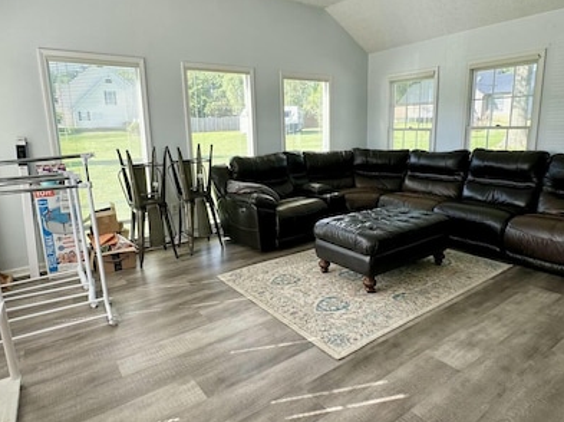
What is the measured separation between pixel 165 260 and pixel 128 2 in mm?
2732

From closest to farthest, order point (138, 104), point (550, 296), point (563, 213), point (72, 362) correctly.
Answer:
point (72, 362)
point (550, 296)
point (563, 213)
point (138, 104)

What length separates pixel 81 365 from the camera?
2.23 metres

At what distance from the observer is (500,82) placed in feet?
15.1

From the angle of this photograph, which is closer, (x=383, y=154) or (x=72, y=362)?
(x=72, y=362)

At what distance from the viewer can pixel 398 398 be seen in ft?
6.10

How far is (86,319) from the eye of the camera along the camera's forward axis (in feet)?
8.96

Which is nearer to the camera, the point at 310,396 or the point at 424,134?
the point at 310,396

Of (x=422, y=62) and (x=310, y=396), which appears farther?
(x=422, y=62)

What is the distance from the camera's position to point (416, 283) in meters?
3.10

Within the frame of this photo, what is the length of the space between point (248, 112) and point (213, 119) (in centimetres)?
53

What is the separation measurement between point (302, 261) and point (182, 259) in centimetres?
128

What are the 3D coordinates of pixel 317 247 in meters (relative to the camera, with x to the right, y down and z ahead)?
(0.33, 0.32, 3.34)

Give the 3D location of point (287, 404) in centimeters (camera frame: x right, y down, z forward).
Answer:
(3, 95, 186)

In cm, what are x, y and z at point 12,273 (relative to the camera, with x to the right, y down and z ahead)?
(-259, 59, 367)

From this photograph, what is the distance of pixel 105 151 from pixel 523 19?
505 centimetres

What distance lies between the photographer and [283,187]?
4.80 metres

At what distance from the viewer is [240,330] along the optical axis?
2.53 meters

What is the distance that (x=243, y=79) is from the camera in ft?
15.9

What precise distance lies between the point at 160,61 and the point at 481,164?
3.89 meters

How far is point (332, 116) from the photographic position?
581 cm

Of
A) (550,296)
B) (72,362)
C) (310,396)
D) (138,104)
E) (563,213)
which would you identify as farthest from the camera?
(138,104)

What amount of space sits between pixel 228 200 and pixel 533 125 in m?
3.75
